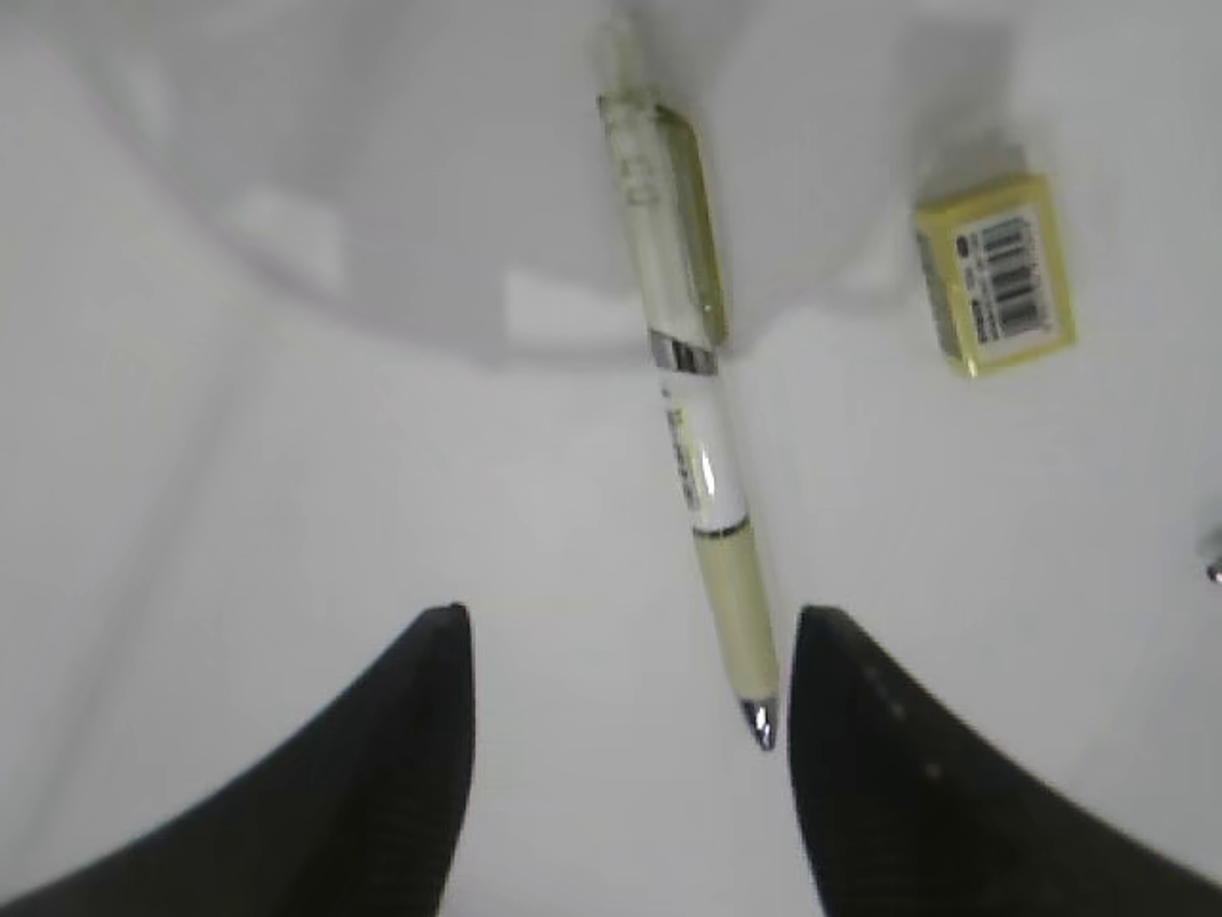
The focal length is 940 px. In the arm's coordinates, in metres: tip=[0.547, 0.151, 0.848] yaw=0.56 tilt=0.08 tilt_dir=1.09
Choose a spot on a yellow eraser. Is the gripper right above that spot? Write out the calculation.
Yellow eraser: pixel (990, 243)
Spot straight below the gripper: (602, 484)
Error right in the image ≈ 0.068 m
Error up in the image ≈ 0.050 m
Image right, in the arm's axes = (cos(yaw), sin(yaw)) = (cos(0.56), sin(0.56)) = (0.847, 0.531)
Image up, in the arm's axes = (-sin(yaw), cos(yaw)) = (-0.531, 0.847)
Move = error right · image right + error up · image up = 0.068 · (0.847, 0.531) + 0.050 · (-0.531, 0.847) = (0.031, 0.078) m
Goal = tip + move = (0.547, 0.151) + (0.031, 0.078) = (0.578, 0.229) m
Length of the move = √(0.031² + 0.078²) = 0.084 m
Lined up (within 0.02 m)? 0.084 ≥ 0.02, so no
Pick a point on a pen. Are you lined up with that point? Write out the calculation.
Pen: pixel (652, 142)
Spot straight below the gripper: (602, 484)
Error right in the image ≈ 0.009 m
Error up in the image ≈ 0.067 m
Image right, in the arm's axes = (cos(yaw), sin(yaw)) = (cos(0.56), sin(0.56)) = (0.847, 0.531)
Image up, in the arm's axes = (-sin(yaw), cos(yaw)) = (-0.531, 0.847)
Move = error right · image right + error up · image up = 0.009 · (0.847, 0.531) + 0.067 · (-0.531, 0.847) = (-0.028, 0.062) m
Goal = tip + move = (0.547, 0.151) + (-0.028, 0.062) = (0.519, 0.213) m
Length of the move = √((-0.028)² + 0.062²) = 0.068 m
Lined up (within 0.02 m)? 0.068 ≥ 0.02, so no
